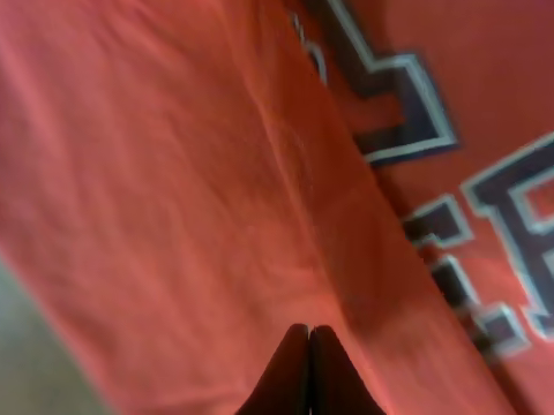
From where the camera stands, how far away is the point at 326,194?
10.8 cm

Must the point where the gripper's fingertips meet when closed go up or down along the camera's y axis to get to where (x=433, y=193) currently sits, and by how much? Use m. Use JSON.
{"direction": "up", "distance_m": 0.039}

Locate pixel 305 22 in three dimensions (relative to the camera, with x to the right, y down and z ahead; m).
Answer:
(0.008, -0.053, 0.107)

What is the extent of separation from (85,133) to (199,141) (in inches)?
1.73

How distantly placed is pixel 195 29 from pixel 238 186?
0.165 ft

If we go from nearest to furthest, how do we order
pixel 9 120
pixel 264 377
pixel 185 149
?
pixel 264 377
pixel 185 149
pixel 9 120

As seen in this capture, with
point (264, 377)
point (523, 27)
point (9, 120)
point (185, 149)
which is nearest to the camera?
point (264, 377)

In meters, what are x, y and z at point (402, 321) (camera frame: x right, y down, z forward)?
(0.037, 0.033, 0.106)

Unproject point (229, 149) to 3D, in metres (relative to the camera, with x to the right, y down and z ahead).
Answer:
(-0.015, -0.018, 0.120)

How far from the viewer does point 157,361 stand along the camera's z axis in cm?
13.8

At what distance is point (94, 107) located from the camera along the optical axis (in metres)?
0.13

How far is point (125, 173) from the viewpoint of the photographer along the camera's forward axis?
5.27 inches

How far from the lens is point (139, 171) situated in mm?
132

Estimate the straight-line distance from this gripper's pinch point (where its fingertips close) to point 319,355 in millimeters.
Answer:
22

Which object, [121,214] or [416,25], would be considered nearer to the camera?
[416,25]

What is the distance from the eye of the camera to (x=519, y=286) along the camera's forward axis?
0.10 meters

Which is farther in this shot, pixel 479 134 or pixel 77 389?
pixel 77 389

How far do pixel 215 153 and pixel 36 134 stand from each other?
0.07m

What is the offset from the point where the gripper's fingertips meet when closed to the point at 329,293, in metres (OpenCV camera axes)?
(0.008, -0.008, 0.019)

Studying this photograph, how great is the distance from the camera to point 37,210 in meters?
0.15

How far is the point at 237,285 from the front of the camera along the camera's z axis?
12.5 centimetres

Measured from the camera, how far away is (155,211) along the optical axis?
132 mm

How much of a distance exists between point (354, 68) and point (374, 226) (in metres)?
0.04

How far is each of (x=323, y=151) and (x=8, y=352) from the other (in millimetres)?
160

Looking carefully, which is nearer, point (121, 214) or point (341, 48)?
point (341, 48)

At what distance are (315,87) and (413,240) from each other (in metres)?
0.05

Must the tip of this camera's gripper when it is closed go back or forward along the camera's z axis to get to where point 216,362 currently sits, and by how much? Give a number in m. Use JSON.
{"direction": "forward", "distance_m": 0.036}
